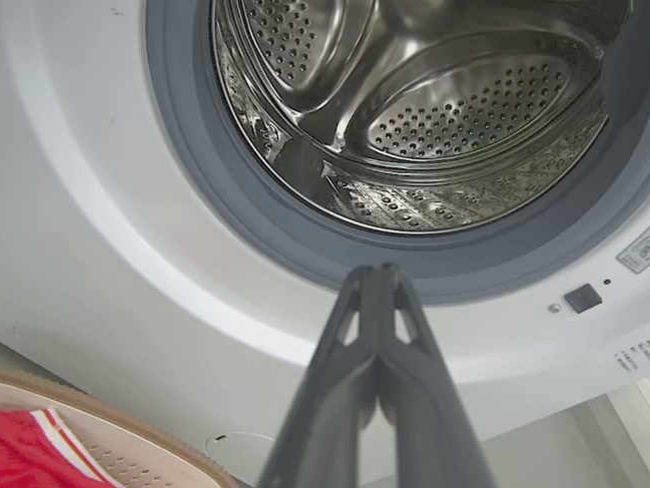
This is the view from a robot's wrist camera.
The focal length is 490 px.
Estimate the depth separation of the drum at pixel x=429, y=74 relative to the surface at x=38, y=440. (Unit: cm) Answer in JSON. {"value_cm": 28.2}
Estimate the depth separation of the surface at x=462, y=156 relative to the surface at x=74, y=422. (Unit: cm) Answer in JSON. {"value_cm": 32.5}
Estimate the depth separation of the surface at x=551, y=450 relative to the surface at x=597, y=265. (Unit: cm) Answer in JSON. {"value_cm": 89.7}
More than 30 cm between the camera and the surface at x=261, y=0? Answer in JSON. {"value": true}
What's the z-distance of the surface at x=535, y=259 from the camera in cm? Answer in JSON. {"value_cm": 36.1}
